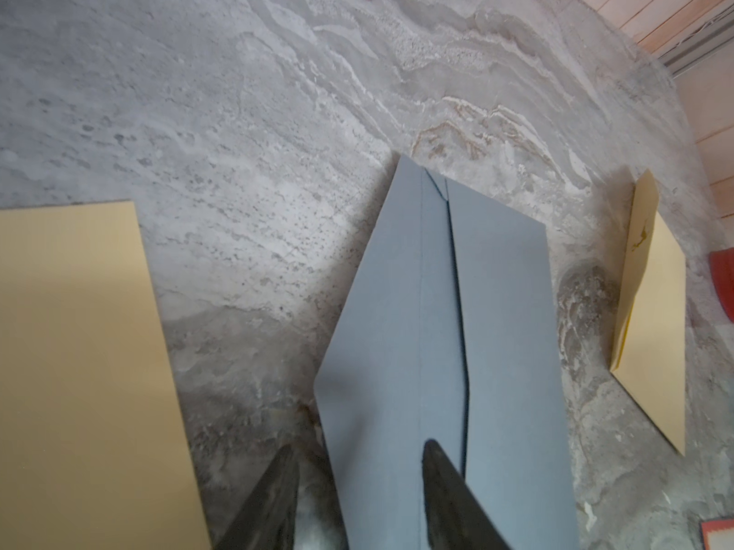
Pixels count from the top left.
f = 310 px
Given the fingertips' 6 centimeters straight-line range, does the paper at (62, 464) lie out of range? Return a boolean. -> true
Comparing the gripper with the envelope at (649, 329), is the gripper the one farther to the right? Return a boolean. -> false
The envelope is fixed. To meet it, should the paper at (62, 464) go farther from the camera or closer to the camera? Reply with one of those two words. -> farther
